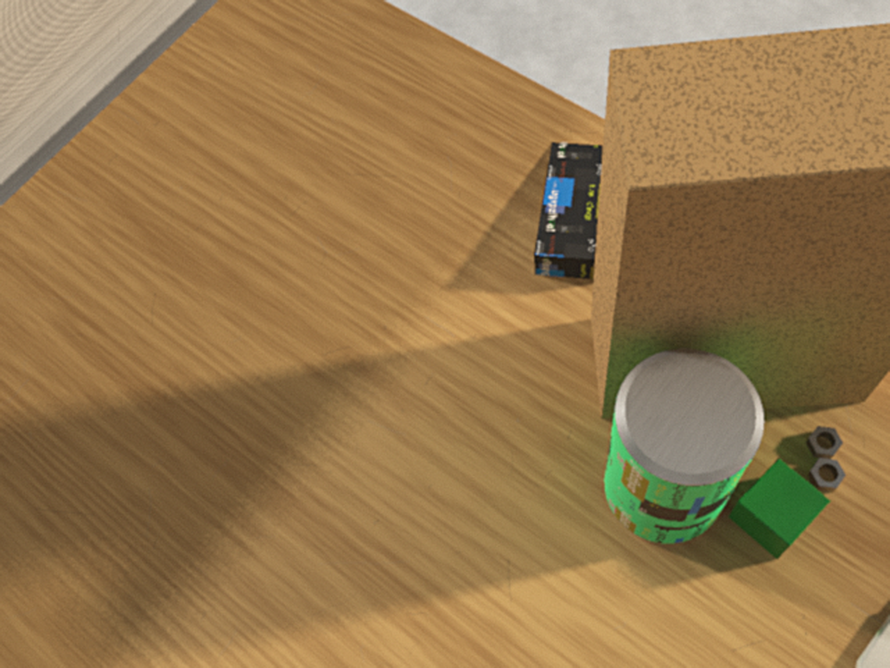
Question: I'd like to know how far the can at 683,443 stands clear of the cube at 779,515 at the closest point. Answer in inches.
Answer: 0.2

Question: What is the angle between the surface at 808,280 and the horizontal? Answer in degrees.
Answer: 90

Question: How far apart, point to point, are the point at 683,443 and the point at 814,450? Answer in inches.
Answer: 5.8

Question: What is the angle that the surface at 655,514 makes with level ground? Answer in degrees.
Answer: 90

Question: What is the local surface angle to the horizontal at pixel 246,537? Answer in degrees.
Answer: 0

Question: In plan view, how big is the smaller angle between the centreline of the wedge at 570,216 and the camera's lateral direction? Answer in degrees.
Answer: 81

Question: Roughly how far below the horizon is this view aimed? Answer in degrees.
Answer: 64

